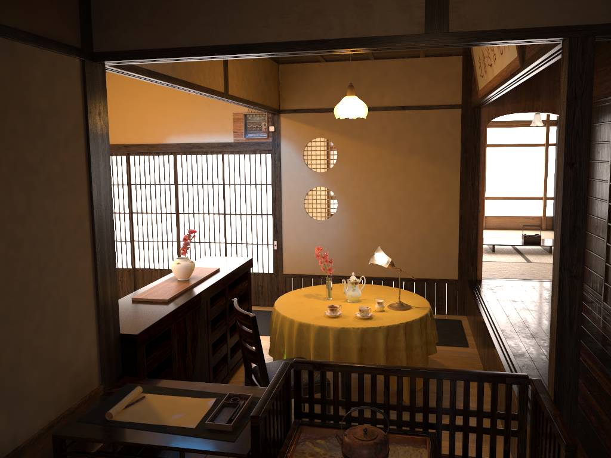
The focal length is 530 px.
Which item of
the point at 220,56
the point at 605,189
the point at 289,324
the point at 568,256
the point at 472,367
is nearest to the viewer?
the point at 568,256

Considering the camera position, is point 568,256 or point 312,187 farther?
point 312,187

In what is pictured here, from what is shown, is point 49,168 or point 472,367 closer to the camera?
point 49,168

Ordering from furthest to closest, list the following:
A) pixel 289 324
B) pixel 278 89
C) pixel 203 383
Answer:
pixel 278 89 > pixel 289 324 > pixel 203 383

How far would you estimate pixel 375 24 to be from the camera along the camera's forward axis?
94.9 inches

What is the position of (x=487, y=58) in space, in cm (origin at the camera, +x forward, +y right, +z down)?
(433, 149, -127)

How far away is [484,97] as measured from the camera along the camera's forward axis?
4879mm

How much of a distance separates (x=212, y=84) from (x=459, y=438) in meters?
3.25

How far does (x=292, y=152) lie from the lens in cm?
651

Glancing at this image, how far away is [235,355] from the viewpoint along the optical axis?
469 cm

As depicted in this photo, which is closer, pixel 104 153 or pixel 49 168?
pixel 49 168

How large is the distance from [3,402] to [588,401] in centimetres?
316

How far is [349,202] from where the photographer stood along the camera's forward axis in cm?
645

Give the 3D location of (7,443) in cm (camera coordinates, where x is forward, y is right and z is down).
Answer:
(217, -122, 94)

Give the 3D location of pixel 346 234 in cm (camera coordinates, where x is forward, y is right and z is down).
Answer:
(650, 51, 26)

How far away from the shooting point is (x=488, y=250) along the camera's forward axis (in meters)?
8.07

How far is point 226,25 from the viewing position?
255 cm

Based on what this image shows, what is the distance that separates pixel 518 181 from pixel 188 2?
13008 mm

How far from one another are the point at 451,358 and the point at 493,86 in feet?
8.28

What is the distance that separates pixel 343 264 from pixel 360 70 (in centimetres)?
235

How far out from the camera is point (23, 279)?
2247 millimetres

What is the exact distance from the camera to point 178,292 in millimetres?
3757

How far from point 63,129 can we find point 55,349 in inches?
40.5
